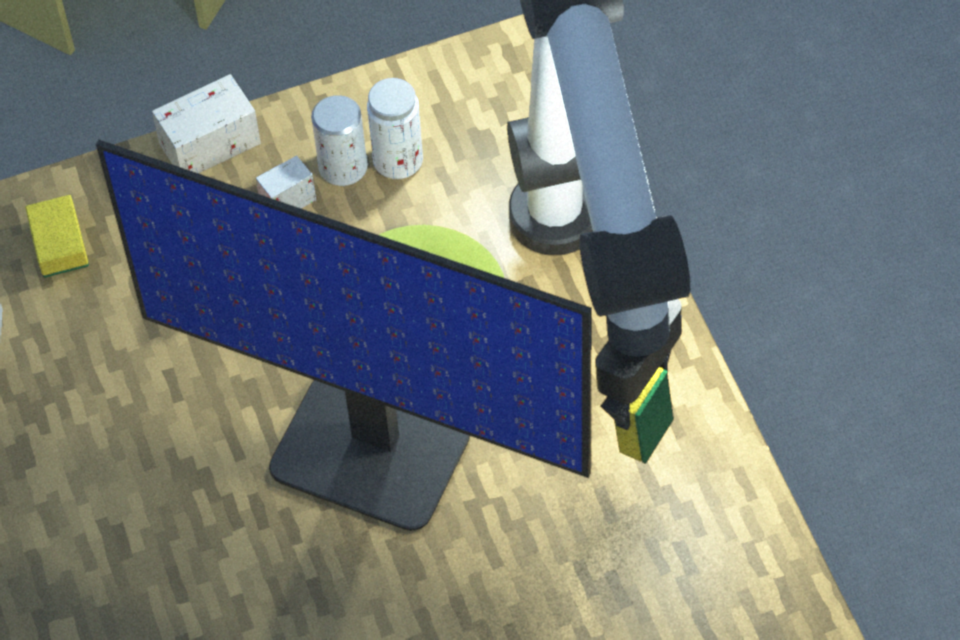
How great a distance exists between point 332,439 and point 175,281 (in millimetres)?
317

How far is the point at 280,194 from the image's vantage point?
3.453 metres

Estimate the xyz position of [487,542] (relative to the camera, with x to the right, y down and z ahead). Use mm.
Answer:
(9, 275, 3231)

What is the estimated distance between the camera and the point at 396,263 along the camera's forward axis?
2.879 meters

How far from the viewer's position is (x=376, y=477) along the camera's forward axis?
10.740ft

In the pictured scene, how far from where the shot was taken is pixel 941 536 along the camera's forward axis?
4083 mm

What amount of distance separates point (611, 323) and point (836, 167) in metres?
1.614

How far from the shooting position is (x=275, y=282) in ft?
9.940

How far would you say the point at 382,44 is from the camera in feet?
15.213

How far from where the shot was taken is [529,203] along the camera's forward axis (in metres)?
3.432

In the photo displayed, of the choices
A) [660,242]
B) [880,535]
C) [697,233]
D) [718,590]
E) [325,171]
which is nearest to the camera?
[660,242]

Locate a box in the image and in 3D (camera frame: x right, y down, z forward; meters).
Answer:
(288, 183), at (-0.253, -0.180, 3.457)

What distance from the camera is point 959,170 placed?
4450mm

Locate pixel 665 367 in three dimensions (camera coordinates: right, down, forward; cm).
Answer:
(21.9, 5.6, 308.9)

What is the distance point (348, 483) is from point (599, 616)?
0.359 m

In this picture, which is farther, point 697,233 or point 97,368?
point 697,233

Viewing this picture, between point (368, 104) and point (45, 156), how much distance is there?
1251 mm

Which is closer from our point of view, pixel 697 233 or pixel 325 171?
pixel 325 171
